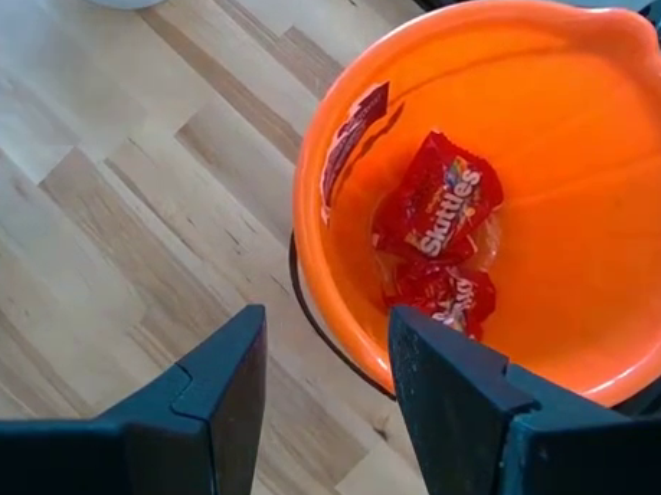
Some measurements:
From where the picture was taken, the spot at x=274, y=91 is about 0.318 m away.
Comparing the spot at x=660, y=243 and the spot at x=183, y=169, the smaller distance from the camera belongs to the spot at x=660, y=243.
Between the spot at x=26, y=248 and the spot at x=415, y=102, the one more in the foreground is the spot at x=415, y=102.
Measured from the camera, the spot at x=408, y=455 is 0.312 m away.
